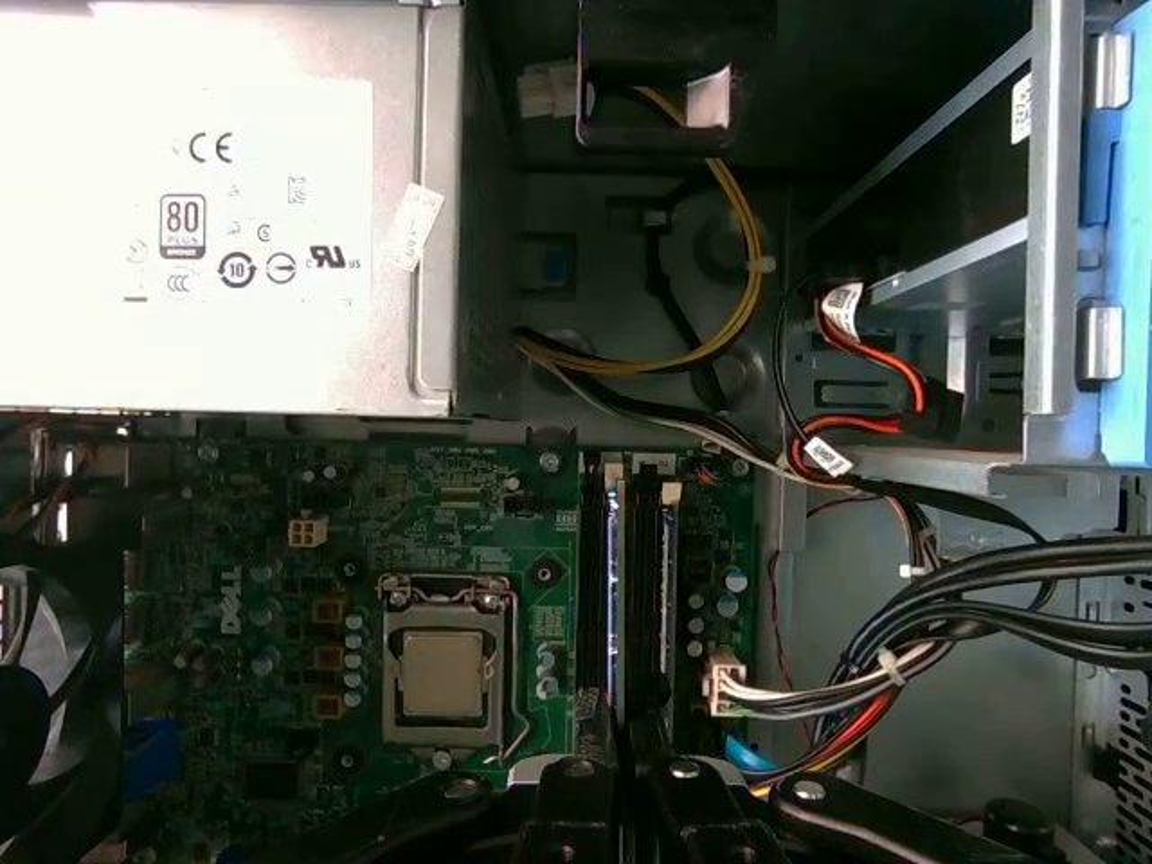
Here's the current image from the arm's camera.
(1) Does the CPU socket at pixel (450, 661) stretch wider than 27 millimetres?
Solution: yes
